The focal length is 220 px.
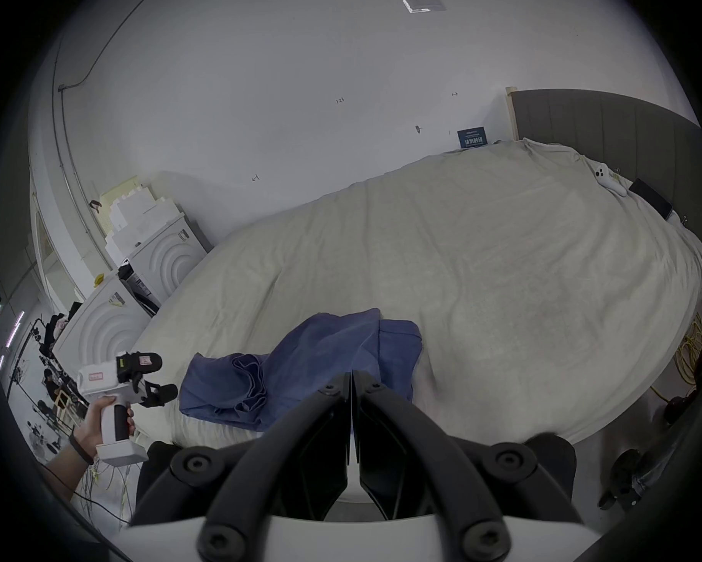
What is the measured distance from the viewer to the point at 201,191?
1.203m

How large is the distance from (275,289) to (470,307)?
1.382ft

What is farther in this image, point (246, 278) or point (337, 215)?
point (337, 215)

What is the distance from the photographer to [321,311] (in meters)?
0.390

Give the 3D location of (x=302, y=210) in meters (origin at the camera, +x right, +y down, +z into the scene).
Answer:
(-0.238, -0.345, 1.013)

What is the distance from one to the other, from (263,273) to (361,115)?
96.4cm

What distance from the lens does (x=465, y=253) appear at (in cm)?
36.0

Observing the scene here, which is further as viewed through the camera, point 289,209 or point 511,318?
point 289,209

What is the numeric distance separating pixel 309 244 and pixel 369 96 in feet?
2.980

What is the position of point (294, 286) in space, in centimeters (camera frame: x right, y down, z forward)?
(-12.9, 1.2, 48.7)

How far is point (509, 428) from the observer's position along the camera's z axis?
148 mm

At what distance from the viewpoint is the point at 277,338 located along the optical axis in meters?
0.377

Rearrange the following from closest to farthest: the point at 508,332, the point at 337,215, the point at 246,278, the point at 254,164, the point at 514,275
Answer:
the point at 508,332
the point at 514,275
the point at 246,278
the point at 337,215
the point at 254,164

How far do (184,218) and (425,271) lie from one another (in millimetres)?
1617

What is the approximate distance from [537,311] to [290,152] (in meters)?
1.292

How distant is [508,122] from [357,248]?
1286 mm

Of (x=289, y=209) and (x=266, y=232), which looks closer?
(x=266, y=232)

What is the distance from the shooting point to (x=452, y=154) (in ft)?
2.941

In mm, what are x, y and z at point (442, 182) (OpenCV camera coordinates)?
(307, -331, 643)

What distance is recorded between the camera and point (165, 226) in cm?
102.9

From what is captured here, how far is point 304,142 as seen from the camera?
1036 millimetres

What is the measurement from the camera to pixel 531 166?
0.502 meters

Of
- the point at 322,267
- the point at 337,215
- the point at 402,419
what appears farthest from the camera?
the point at 337,215
